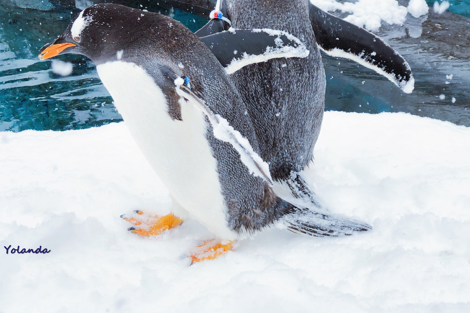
(1) Let me know the depth of the standing penguin at (186, 126). Give it in metres. Leave out the unit.
Solution: 1.23
